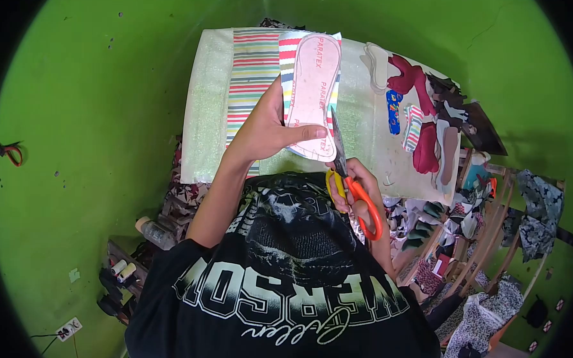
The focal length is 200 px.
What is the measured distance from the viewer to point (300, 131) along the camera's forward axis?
0.24 meters

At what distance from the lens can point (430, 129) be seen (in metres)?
0.62

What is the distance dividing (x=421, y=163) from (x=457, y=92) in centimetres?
40.3

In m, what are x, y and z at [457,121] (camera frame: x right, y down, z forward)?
(0.743, -0.257, 0.595)

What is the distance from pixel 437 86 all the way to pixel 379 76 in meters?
0.29

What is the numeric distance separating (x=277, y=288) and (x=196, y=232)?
19.3 centimetres

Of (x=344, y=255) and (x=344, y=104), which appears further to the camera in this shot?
(x=344, y=104)

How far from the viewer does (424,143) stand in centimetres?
63.6

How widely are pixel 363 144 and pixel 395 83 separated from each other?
29.3 cm

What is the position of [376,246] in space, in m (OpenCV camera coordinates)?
(0.161, 0.120, 0.313)

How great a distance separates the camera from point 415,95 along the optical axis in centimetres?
63.4

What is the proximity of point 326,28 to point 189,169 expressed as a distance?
4.836 feet

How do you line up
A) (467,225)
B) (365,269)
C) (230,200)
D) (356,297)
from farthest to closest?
(467,225) → (230,200) → (365,269) → (356,297)

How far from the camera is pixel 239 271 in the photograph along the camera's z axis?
212 mm

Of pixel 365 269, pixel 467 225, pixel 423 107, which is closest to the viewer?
pixel 365 269

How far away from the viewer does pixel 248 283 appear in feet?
0.63

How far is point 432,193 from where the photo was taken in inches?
27.53

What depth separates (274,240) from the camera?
0.26m

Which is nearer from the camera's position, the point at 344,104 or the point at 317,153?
the point at 317,153

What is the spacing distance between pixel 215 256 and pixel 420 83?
91.7 centimetres

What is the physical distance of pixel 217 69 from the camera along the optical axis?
1.948 feet

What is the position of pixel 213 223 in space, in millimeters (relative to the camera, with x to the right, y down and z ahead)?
(-122, 74, 306)

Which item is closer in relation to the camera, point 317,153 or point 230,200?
point 317,153
